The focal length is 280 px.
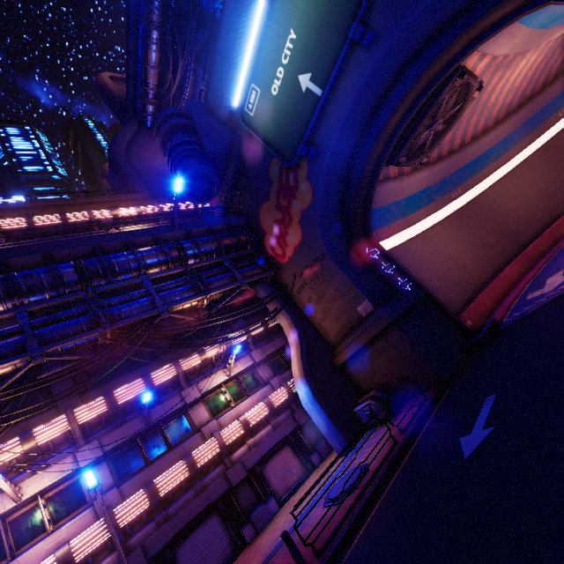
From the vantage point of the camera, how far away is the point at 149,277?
49.2ft

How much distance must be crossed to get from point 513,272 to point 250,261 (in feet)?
67.8

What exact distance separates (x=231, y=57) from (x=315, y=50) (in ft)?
31.4

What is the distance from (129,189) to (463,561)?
3315 cm

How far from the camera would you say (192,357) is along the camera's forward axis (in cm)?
1686

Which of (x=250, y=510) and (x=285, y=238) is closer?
(x=250, y=510)

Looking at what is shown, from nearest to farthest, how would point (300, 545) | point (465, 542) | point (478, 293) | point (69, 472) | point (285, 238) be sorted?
point (465, 542)
point (300, 545)
point (69, 472)
point (285, 238)
point (478, 293)

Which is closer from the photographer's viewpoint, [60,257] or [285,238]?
[60,257]

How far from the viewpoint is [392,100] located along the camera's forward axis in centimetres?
1416

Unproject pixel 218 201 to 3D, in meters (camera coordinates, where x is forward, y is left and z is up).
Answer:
(22.06, 4.93, 6.31)

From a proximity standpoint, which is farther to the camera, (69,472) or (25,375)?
(69,472)

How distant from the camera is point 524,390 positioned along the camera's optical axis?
7859mm

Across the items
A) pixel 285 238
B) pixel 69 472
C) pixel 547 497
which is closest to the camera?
pixel 547 497

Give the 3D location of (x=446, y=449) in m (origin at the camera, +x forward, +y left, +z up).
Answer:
(8.13, -4.74, -4.84)

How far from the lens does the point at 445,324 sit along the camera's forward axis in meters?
15.8

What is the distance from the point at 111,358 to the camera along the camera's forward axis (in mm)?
16141

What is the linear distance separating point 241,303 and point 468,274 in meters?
17.9

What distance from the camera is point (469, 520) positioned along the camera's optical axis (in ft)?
17.5

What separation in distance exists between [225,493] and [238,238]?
14263 mm

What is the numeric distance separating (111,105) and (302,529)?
2077 inches

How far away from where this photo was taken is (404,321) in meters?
14.5

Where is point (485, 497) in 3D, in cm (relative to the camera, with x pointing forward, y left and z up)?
(554, -399, -423)

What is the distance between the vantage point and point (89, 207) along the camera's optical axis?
78.4 ft
